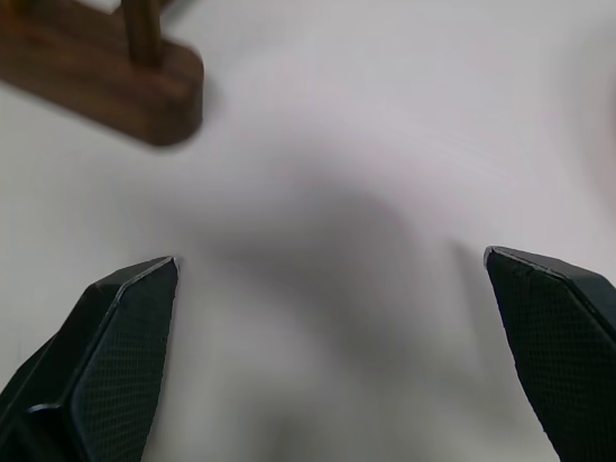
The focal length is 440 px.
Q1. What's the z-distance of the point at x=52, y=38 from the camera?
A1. Its depth is about 11.1 centimetres.

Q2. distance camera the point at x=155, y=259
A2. It's roughly 10.0 centimetres from the lens.

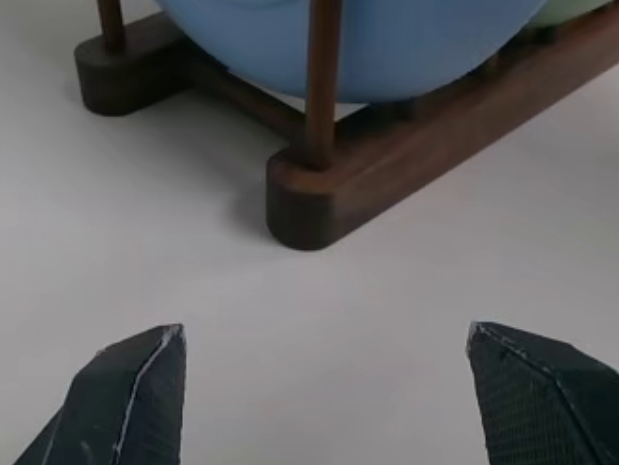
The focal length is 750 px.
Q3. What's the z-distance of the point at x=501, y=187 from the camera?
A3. Its depth is about 23.5 centimetres.

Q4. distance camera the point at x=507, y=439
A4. It's roughly 9.0 centimetres from the lens.

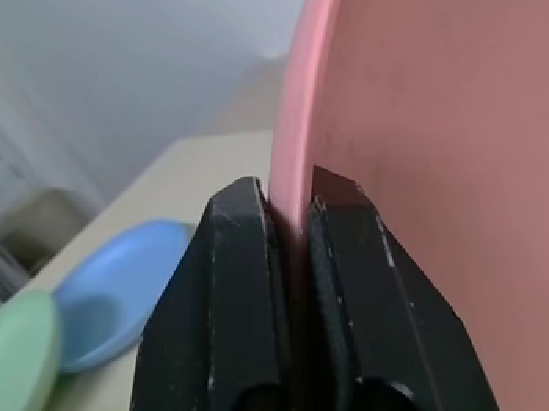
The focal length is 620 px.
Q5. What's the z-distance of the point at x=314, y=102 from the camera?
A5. Its depth is about 8.1 centimetres.

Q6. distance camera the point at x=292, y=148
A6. It's roughly 8.1 centimetres from the lens.

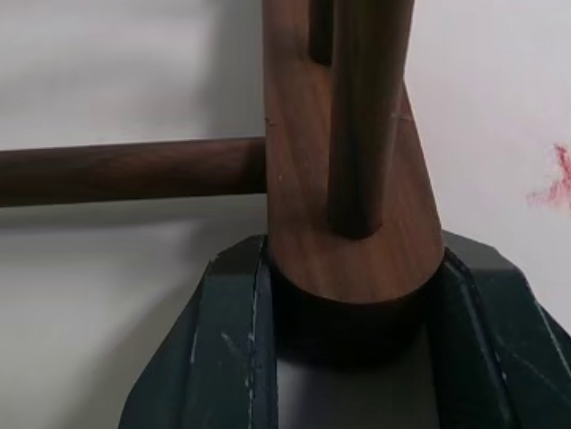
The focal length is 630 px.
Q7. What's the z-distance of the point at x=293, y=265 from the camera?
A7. Its depth is about 8.3 centimetres.

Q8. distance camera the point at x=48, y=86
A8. It's roughly 14.0 centimetres from the lens.

